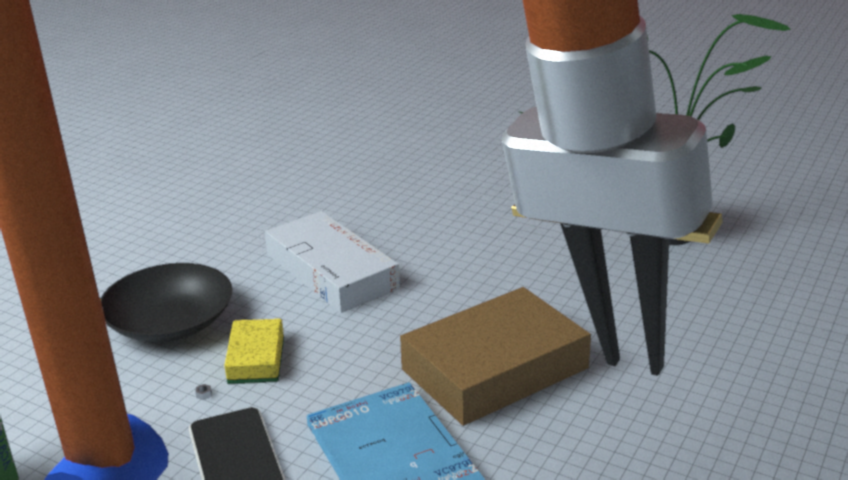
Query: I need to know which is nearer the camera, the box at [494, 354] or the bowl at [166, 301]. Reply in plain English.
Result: Between the box at [494, 354] and the bowl at [166, 301], the lens is nearest to the box.
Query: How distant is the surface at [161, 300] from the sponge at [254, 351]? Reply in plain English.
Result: Straight-line distance, the sponge at [254, 351] to the surface at [161, 300]: 7.9 inches.
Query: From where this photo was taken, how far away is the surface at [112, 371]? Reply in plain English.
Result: Measured from the camera, the surface at [112, 371] is 28.3 inches away.
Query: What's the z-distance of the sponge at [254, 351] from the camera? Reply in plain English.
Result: Looking through the camera, the sponge at [254, 351] is about 44.9 inches away.
